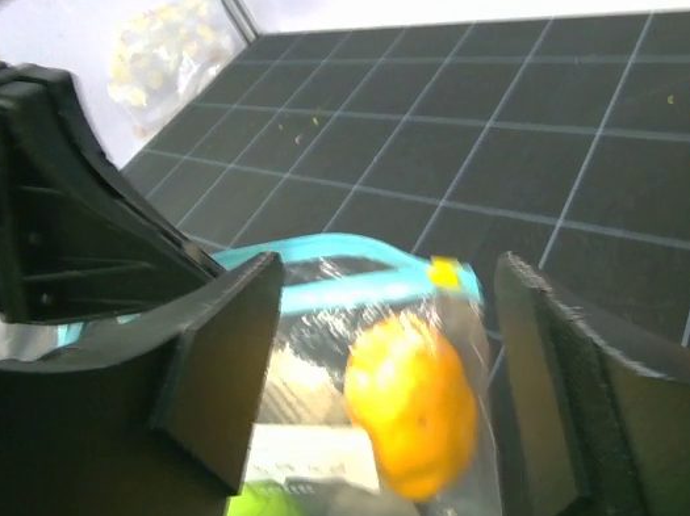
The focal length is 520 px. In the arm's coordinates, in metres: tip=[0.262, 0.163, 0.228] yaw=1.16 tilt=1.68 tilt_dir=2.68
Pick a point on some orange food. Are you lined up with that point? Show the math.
Orange food: pixel (410, 398)
Spot straight below the gripper: (532, 500)
Gap right in the image ≈ -0.028 m
Gap up in the image ≈ 0.009 m
Image right, in the arm's axes = (cos(yaw), sin(yaw)) = (cos(1.16), sin(1.16)) = (0.399, 0.917)
Image up, in the arm's axes = (-sin(yaw), cos(yaw)) = (-0.917, 0.399)
Move = gap right * image right + gap up * image up = -0.028 * (0.399, 0.917) + 0.009 * (-0.917, 0.399) = (-0.019, -0.022) m
New position = tip + move = (0.262, 0.163) + (-0.019, -0.022) = (0.243, 0.141) m
Distance to move = sqrt((-0.019)^2 + (-0.022)^2) = 0.029 m
Lined up (within 0.02 m)? 0.029 >= 0.02, so no
